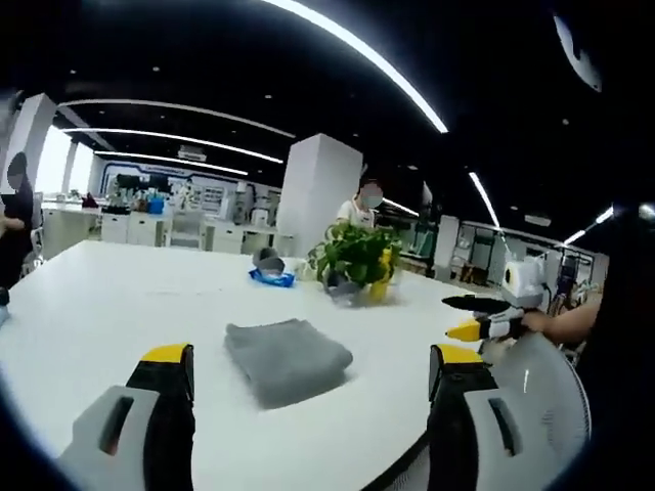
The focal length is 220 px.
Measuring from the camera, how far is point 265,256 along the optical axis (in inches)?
35.07

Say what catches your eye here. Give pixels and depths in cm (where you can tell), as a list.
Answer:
- white worktop (102, 297)
- potted plant (356, 261): 79.3 cm
- grey towel (287, 358): 31.2 cm

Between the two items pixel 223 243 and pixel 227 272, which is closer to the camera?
pixel 227 272

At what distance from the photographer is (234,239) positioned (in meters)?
2.76

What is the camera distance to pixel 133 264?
0.57m

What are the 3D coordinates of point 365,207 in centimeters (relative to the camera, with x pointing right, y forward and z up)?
(40.4, 182.9, 36.3)

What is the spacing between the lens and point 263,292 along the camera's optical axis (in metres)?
0.69

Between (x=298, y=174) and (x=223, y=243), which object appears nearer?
(x=223, y=243)

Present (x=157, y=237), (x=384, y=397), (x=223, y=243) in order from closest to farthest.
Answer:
1. (x=384, y=397)
2. (x=157, y=237)
3. (x=223, y=243)

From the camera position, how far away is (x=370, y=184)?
1.79 meters

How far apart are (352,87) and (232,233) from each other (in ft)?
8.22

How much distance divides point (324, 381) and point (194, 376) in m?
0.21

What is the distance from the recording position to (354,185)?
3.95m

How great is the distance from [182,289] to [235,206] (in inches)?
129.26

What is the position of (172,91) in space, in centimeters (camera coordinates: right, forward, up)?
(-238.9, 218.8, 256.4)

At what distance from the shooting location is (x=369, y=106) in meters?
2.54

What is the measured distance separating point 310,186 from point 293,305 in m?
3.12

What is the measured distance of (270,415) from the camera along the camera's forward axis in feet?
0.71
